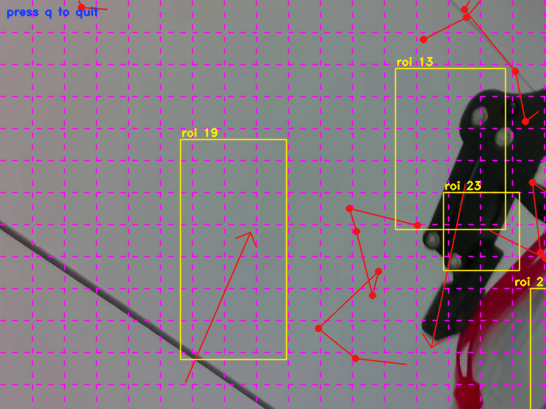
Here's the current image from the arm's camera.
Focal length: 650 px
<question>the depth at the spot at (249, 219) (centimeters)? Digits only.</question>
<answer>40.6</answer>
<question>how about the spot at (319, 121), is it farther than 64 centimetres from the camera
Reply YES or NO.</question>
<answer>NO</answer>
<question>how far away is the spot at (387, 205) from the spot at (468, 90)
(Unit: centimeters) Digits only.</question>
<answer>15.8</answer>
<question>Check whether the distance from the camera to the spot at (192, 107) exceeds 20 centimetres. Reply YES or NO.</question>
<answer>YES</answer>
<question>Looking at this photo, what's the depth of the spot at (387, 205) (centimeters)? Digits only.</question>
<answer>47.5</answer>
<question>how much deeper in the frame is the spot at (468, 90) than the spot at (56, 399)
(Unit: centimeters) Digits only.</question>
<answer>24.2</answer>
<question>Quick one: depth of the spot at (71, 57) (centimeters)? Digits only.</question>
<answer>36.7</answer>
